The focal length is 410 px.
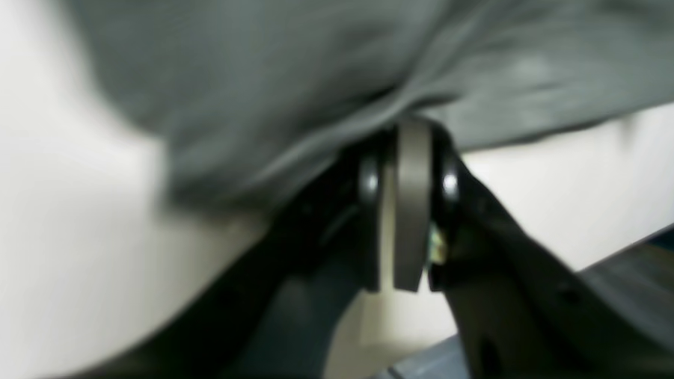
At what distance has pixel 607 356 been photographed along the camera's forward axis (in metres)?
0.050

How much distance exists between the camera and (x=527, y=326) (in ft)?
0.207

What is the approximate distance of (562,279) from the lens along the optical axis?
0.064 m

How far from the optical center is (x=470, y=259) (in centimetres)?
8.3

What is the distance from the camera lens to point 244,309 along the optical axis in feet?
0.213

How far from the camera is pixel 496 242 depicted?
0.073 meters

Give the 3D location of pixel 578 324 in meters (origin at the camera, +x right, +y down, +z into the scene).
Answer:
(0.035, 0.020, 0.055)

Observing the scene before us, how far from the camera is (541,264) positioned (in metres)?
0.067

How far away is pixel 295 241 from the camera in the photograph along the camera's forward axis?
0.079m

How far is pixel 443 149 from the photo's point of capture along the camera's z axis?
0.095m
